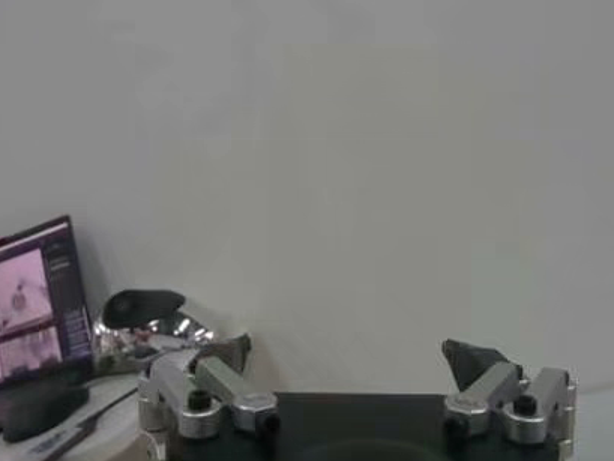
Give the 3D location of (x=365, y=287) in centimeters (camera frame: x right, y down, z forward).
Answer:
(8.6, 8.2, 71.4)

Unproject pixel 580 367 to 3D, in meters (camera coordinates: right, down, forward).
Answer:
(0.362, 0.180, 0.635)

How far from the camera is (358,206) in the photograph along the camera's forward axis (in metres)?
0.706

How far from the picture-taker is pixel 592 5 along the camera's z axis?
59.4 centimetres

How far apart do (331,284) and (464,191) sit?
23.2 cm

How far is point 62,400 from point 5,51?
24.64 inches

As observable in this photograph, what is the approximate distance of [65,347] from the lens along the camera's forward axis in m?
0.836

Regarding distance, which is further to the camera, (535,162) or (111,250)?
(111,250)

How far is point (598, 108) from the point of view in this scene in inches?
23.70

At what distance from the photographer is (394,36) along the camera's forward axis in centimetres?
66.9

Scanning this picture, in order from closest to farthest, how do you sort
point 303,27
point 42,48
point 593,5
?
point 593,5
point 303,27
point 42,48

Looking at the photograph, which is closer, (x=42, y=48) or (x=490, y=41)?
(x=490, y=41)

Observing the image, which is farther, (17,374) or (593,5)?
(17,374)

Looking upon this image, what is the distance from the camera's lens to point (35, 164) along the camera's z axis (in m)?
0.873

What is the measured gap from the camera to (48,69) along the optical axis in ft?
2.778

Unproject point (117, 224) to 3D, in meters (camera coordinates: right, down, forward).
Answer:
(-0.312, -0.010, 0.832)

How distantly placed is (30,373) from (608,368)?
0.897m

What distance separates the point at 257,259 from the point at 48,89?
1.535 feet

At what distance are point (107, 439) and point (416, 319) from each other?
1.366 feet

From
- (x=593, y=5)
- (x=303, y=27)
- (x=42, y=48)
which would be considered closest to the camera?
(x=593, y=5)

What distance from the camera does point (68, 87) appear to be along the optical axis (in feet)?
2.749

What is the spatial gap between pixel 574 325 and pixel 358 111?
409 millimetres

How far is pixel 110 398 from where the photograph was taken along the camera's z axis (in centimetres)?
61.5
